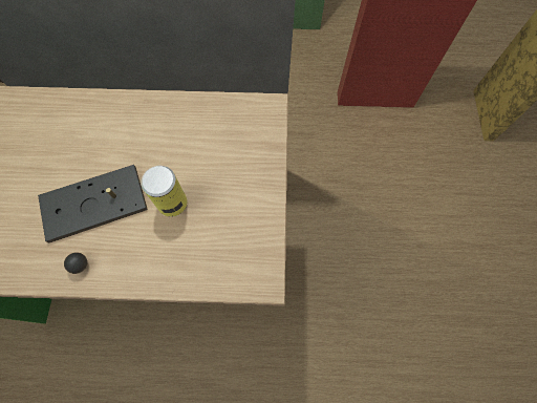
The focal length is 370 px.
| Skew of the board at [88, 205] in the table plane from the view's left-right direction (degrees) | 21 |
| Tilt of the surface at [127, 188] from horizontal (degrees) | 0 |
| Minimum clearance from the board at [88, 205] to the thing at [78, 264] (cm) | 5.0 |
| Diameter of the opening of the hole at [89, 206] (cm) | 4.2 |
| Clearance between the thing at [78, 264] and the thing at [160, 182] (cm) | 17.1 |
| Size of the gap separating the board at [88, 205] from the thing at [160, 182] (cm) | 2.2 |
